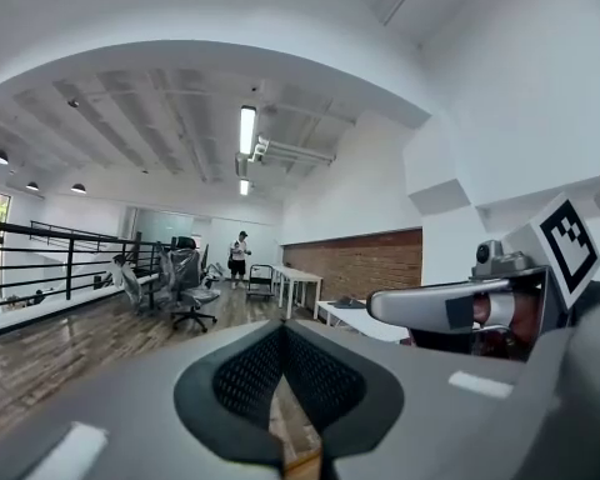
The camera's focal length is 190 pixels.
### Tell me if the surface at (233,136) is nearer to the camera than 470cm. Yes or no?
Yes.

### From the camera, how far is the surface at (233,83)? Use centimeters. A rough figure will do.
203cm.

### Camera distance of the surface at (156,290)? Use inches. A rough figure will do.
86in.

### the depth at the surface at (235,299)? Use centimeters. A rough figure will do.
388cm.

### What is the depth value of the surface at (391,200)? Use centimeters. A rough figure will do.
173cm.

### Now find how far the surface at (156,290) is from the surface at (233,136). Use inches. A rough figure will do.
125in.

